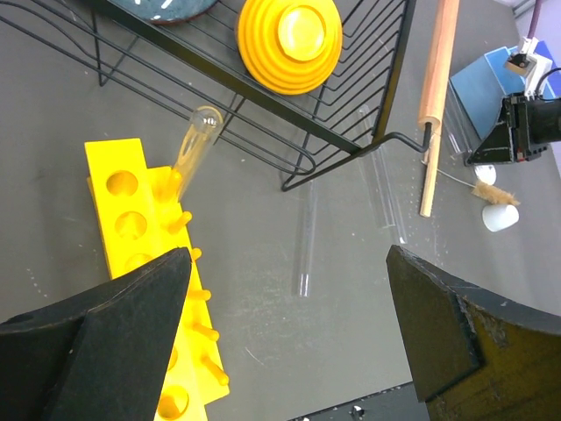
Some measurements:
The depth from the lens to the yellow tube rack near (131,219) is twenty-five centimetres.
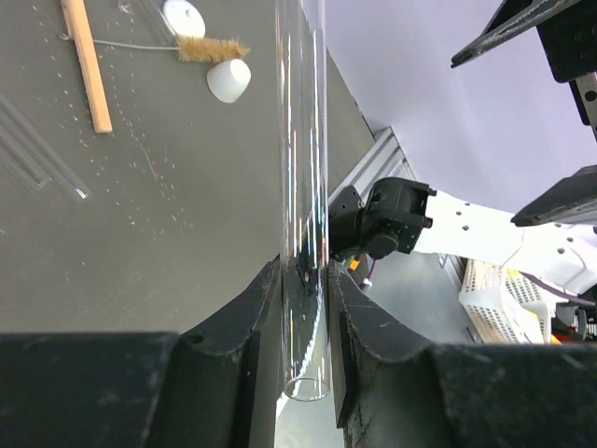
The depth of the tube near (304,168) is twelve centimetres.
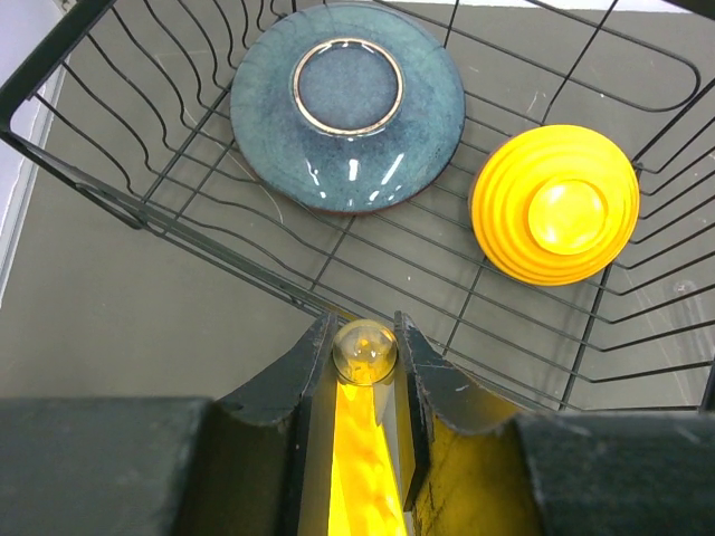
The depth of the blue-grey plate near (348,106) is thirty-six centimetres.
